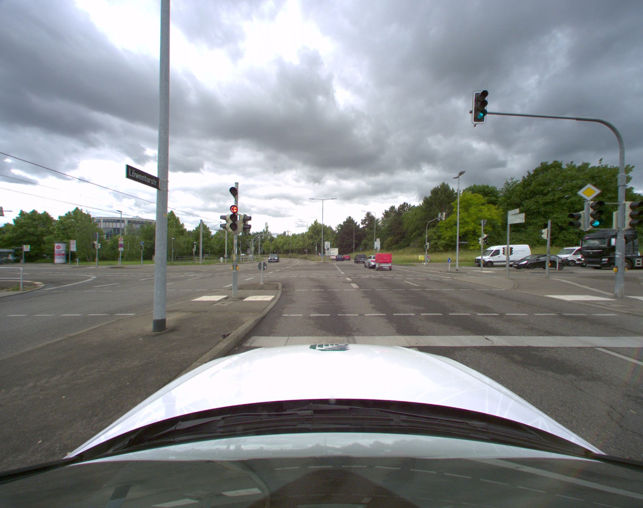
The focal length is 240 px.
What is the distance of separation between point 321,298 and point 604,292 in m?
10.2

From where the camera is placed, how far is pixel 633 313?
5.85m

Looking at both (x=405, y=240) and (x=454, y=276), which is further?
(x=405, y=240)

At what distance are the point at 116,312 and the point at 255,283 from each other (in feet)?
18.2

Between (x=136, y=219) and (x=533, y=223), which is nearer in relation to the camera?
(x=533, y=223)

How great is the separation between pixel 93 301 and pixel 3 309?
75.3 inches

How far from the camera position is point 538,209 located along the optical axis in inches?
1697

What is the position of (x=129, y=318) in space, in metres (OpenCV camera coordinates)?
(-4.39, 1.44, 5.37)

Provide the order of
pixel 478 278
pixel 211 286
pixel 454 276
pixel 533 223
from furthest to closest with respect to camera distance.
pixel 533 223 > pixel 454 276 > pixel 478 278 > pixel 211 286

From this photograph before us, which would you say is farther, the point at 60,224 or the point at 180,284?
the point at 60,224

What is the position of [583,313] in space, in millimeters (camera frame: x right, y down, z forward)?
(6400, 1483, 5977)

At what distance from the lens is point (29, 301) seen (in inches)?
327

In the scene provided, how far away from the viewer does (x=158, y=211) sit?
171 inches

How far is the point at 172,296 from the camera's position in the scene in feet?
28.8

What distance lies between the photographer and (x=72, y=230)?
44031 mm

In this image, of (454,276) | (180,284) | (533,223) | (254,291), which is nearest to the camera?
(254,291)

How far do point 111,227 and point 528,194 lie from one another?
10301 cm

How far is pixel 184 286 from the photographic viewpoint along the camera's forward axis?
1159cm

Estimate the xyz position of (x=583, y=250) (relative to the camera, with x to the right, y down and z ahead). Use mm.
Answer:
(25136, -241, 23529)

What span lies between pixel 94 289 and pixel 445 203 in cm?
6050

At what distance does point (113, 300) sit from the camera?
326 inches

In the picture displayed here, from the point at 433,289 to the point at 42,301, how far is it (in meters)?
14.3

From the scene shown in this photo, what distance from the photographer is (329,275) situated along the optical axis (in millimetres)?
16946
